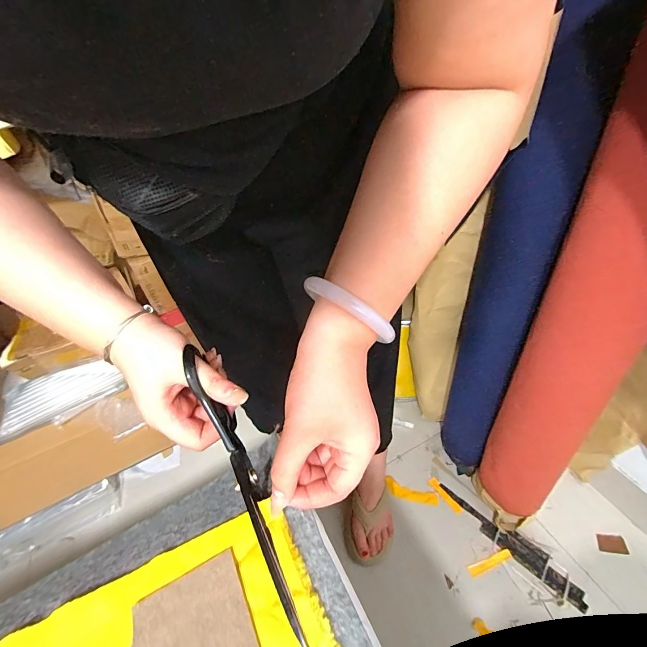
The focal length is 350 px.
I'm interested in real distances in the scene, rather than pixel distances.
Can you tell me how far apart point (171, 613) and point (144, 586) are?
1.11 inches

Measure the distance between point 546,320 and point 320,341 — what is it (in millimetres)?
533

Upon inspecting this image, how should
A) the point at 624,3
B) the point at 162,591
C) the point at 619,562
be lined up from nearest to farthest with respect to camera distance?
the point at 162,591 → the point at 624,3 → the point at 619,562

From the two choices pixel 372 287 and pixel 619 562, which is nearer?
pixel 372 287

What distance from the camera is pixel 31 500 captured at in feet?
3.50

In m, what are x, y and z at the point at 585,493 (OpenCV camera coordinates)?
(0.687, 0.446, 0.920)

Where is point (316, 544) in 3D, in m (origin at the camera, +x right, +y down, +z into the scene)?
(-0.005, 0.157, 0.249)

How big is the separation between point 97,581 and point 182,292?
381mm

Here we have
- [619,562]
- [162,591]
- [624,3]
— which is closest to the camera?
[162,591]

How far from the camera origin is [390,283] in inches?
10.21

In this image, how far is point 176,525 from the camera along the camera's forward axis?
0.967 feet

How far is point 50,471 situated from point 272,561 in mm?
1343

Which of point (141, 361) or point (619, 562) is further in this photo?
point (619, 562)

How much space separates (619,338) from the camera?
526mm

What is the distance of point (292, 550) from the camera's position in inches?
9.57

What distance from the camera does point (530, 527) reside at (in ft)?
2.87

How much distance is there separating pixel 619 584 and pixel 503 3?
110.0cm

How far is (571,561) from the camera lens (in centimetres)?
81.7

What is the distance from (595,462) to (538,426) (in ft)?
1.26

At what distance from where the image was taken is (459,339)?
0.89m

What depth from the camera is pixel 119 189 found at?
333 millimetres

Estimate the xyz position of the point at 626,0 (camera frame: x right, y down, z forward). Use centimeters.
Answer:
(36.0, -38.4, 41.7)

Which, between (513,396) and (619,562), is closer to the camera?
(513,396)
